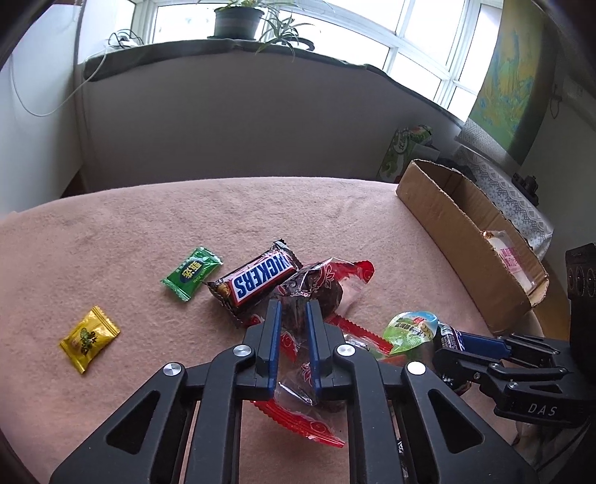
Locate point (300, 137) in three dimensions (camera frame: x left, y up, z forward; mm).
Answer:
(-23, 359, 683)

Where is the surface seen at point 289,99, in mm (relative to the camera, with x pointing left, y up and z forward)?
(10, 435, 570)

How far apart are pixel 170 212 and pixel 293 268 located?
0.133m

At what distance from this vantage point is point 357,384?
0.061 m

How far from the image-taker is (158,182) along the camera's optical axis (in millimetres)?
614

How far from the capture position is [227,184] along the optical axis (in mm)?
245

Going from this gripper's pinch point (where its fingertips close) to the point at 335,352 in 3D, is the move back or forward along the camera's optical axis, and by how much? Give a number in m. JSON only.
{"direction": "back", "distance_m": 0.052}

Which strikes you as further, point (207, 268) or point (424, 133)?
point (424, 133)

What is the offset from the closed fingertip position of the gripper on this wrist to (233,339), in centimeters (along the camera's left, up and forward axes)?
(3.8, -2.4, 0.5)

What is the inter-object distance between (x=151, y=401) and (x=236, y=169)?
0.725 meters

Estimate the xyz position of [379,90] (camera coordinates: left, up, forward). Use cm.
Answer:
(-29.7, 54.5, 61.3)

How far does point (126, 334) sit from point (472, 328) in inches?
12.08

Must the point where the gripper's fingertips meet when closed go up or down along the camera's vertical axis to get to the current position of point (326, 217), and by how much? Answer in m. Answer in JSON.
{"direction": "up", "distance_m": 0.068}

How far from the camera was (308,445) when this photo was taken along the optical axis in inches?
3.75

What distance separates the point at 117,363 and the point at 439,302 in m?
0.277

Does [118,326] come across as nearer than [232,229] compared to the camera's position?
Yes

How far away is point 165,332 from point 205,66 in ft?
2.006

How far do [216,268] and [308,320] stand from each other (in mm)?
95

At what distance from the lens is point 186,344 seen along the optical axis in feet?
0.410

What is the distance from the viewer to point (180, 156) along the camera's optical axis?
0.587 meters

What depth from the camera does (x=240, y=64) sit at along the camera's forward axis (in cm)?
44.6

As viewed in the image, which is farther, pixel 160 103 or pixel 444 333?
pixel 160 103

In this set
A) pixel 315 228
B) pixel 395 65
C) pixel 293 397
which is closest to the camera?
pixel 293 397

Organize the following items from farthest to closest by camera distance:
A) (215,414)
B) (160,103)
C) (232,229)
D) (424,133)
(424,133) > (160,103) > (232,229) > (215,414)

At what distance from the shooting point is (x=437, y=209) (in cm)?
24.4

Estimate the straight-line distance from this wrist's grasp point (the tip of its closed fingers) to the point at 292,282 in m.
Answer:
0.015

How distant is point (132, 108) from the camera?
16.27 inches
